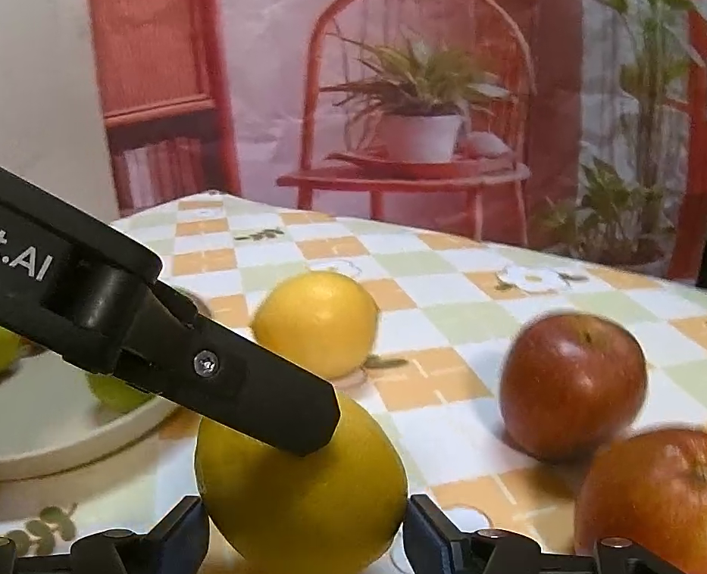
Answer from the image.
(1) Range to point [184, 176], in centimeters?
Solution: Point [184, 176] is at a depth of 88.5 centimeters.
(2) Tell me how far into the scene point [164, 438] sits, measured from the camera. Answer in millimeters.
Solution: Relative to the camera, point [164, 438] sits at a depth of 243 millimeters.
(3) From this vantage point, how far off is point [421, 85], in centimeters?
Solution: The z-distance from the camera to point [421, 85] is 91.1 centimeters.
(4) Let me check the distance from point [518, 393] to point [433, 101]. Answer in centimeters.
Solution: The segment joining point [518, 393] and point [433, 101] has a length of 79.8 centimeters.
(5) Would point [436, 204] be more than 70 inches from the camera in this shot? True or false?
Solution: False
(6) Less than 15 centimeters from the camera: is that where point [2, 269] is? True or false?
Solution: True
